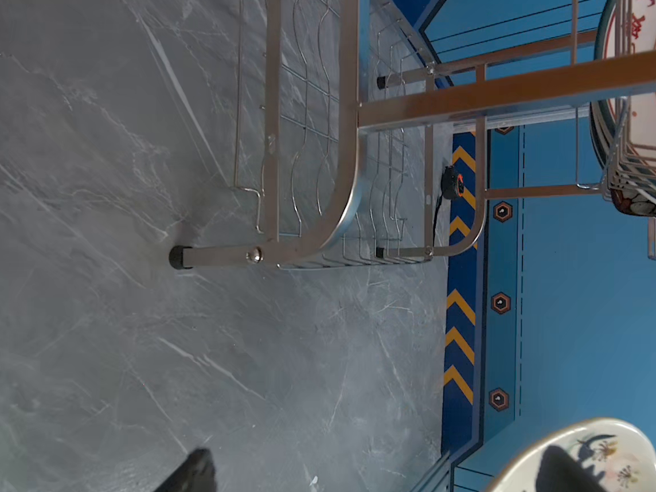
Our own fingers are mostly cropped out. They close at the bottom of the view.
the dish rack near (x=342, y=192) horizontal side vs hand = left
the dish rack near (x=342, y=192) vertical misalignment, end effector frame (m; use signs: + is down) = -0.022
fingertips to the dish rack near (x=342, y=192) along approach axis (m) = 0.133
